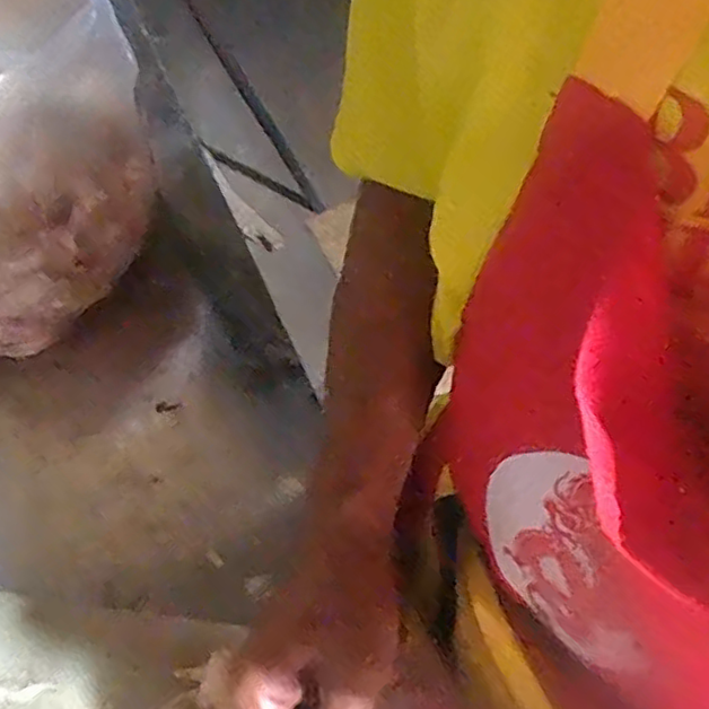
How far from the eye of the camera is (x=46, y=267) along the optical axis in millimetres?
501

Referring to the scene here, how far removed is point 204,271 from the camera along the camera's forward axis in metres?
0.667

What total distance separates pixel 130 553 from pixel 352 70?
0.326 meters

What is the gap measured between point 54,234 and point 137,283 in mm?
122

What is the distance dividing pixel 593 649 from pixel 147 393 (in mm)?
464

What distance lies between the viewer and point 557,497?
10.72 inches

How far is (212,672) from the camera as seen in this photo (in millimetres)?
402

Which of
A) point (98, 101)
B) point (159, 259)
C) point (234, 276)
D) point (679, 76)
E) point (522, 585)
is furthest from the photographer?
point (234, 276)

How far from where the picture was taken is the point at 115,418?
0.623 m

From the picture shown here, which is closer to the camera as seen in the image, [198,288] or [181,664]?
[181,664]

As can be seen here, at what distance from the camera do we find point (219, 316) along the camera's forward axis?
0.683m

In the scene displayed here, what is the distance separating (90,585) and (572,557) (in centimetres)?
30.5

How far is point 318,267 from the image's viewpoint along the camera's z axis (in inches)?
66.47

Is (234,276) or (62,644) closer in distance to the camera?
(62,644)

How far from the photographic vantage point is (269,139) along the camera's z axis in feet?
5.151

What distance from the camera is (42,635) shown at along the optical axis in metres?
0.416

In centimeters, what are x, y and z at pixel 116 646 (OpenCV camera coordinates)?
(-14.4, 17.5, 41.6)

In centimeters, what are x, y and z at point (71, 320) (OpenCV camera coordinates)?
(-23.3, -2.9, 55.8)

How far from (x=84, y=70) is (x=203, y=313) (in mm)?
247

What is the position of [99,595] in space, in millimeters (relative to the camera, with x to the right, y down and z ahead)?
(-162, 152, 437)

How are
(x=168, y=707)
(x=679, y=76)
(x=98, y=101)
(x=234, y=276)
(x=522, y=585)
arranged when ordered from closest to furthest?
(x=679, y=76) < (x=522, y=585) < (x=168, y=707) < (x=98, y=101) < (x=234, y=276)

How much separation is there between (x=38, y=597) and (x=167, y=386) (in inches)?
10.14

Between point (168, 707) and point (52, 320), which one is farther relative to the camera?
point (52, 320)
